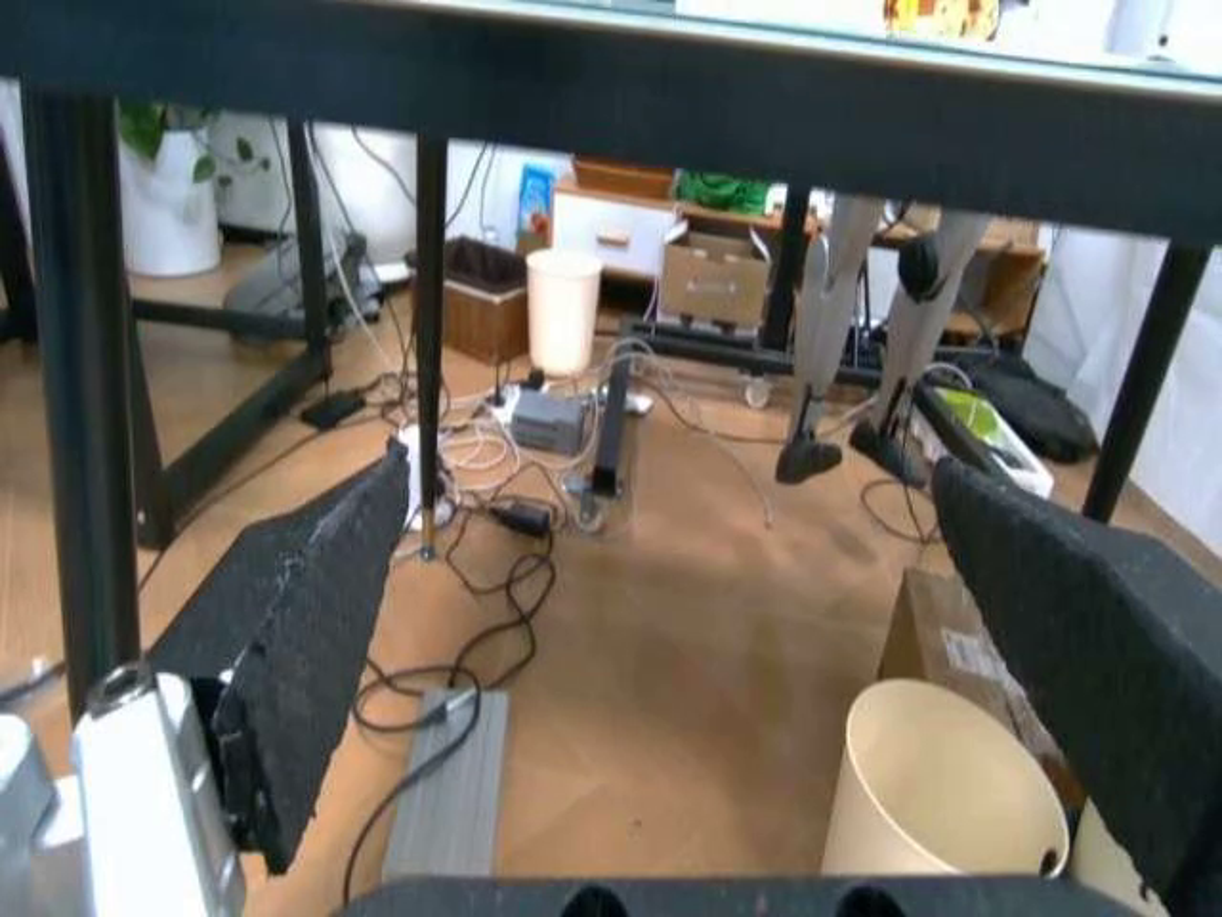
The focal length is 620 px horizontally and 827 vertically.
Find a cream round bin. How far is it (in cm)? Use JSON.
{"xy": [940, 791], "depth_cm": 78.1}
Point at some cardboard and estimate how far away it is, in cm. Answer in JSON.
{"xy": [715, 276], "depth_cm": 214.8}
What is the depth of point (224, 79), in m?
0.283
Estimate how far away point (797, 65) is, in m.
0.241
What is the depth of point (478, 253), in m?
2.309
